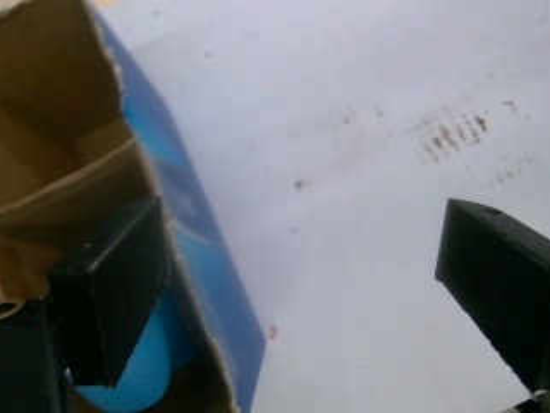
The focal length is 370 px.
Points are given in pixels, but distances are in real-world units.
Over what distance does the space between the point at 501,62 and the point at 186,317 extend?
36.2cm

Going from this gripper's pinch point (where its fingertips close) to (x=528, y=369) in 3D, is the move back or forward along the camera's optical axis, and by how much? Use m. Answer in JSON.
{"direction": "back", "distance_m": 0.039}

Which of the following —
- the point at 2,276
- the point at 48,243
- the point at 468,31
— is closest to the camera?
the point at 2,276

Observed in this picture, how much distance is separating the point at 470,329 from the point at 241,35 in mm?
346

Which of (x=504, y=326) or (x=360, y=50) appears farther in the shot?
(x=360, y=50)

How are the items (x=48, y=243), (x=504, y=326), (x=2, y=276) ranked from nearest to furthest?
1. (x=504, y=326)
2. (x=2, y=276)
3. (x=48, y=243)

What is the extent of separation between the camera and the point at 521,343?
0.249 ft

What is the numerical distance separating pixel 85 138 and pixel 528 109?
418mm

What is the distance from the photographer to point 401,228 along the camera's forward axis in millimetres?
343

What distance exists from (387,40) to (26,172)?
329 millimetres

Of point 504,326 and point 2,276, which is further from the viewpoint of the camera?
point 2,276

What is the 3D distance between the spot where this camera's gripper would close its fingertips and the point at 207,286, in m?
0.112

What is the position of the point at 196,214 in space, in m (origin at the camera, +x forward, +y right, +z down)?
(0.266, -0.056, 0.006)

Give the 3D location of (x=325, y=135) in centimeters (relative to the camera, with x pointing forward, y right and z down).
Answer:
(35.2, 4.7, -6.7)

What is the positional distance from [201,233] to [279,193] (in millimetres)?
110

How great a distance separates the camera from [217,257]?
0.280m

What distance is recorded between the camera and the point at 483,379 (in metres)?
0.330

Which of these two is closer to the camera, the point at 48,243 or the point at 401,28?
the point at 48,243

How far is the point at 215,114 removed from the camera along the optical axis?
35.5 centimetres

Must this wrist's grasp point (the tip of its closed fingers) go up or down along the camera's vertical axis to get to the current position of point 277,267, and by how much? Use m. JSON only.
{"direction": "down", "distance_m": 0.048}

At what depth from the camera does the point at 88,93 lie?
29.6 cm

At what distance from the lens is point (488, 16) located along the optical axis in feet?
1.180

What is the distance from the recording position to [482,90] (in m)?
0.353

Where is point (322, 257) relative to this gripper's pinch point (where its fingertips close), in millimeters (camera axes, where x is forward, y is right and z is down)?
(228, 36, 39)

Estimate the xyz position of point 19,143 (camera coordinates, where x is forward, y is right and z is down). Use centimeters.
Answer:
(25.9, -18.1, -4.5)

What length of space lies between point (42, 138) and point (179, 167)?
121 millimetres

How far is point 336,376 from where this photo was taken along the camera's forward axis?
0.332 meters
